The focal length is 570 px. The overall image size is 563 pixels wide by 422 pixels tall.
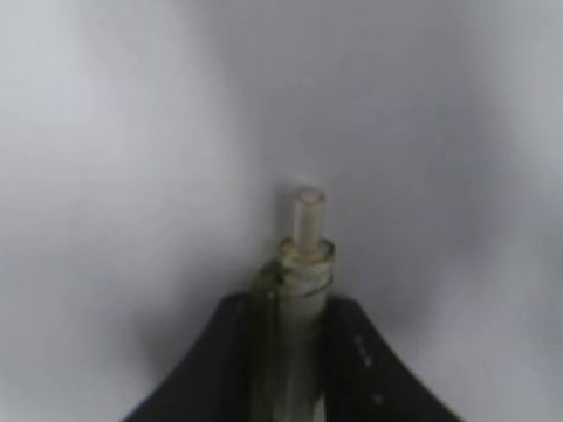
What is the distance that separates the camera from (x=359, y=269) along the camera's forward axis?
4.58 inches

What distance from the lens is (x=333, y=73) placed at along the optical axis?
0.099m

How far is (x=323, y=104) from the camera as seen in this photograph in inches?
3.99

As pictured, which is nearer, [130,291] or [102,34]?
[102,34]

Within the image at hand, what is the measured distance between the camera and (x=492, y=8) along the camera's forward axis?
9.7cm

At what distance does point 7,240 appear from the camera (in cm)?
10.7

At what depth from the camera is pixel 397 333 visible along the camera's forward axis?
124mm

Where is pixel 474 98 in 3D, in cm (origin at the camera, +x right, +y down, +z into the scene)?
(3.5, -2.0, 10.3)

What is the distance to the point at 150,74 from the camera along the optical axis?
0.097 metres

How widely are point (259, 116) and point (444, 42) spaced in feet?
0.112

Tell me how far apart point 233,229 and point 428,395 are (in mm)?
46

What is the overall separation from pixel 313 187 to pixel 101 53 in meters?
0.044

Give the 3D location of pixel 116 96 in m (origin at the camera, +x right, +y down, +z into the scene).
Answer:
(-0.028, -0.020, 0.098)

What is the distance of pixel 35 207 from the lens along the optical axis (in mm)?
105

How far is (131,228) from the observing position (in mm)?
108

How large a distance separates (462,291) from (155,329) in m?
0.064

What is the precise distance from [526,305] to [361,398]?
0.185 feet

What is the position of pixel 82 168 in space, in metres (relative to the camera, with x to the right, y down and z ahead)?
(-0.036, -0.008, 0.103)

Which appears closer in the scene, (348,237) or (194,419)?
(194,419)

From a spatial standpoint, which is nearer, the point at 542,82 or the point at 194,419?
the point at 194,419

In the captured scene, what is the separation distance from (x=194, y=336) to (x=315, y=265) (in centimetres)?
3.0
